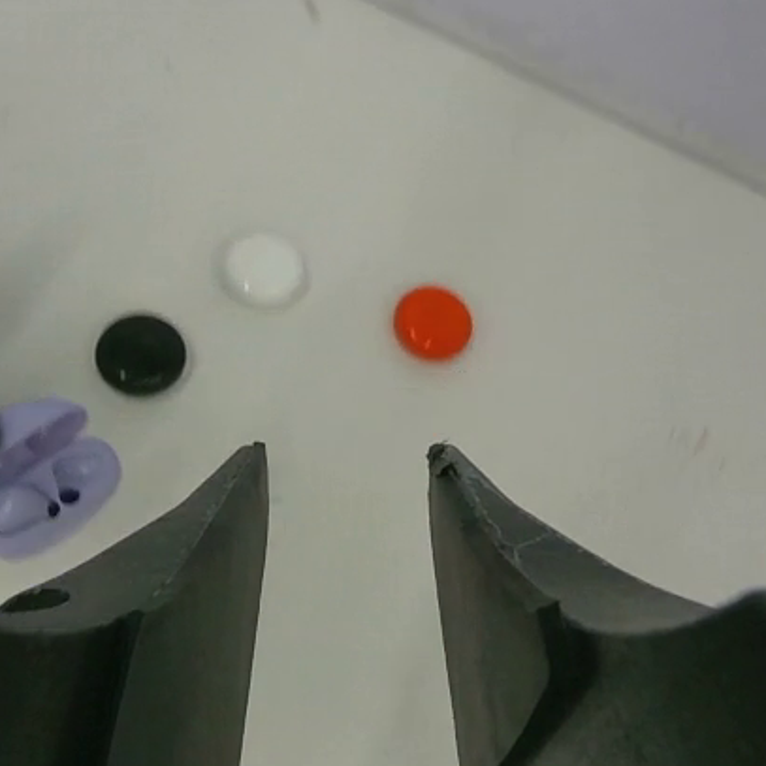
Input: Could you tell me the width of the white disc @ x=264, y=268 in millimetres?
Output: About 51mm.
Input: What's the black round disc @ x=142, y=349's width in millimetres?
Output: About 47mm.
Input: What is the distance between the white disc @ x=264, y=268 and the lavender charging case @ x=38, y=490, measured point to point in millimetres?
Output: About 240mm.
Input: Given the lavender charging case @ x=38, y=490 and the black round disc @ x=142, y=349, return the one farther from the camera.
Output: The black round disc.
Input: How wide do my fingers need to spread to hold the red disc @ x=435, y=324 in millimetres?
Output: About 48mm.
